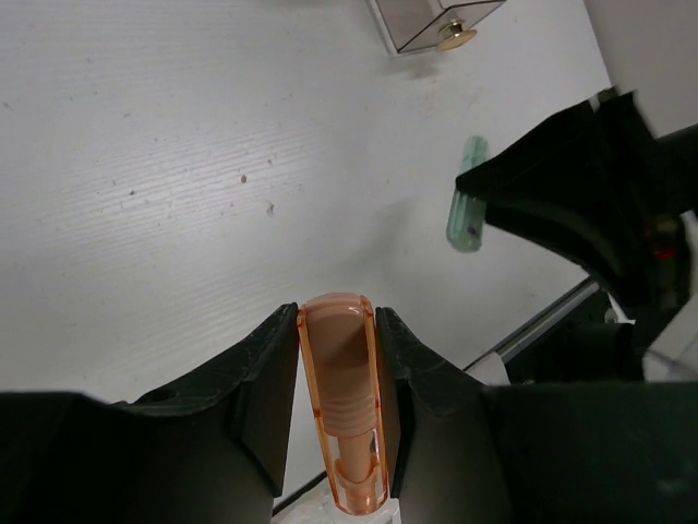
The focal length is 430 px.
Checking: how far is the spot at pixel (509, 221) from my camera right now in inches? About 11.0 inches.
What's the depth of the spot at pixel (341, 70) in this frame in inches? About 13.8 inches.
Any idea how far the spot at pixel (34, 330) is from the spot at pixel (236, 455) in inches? About 8.4 inches.
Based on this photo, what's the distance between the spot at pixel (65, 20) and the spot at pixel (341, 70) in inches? About 7.5 inches.
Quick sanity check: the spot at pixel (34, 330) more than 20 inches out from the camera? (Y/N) N.
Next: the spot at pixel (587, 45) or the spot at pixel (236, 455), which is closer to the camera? The spot at pixel (236, 455).
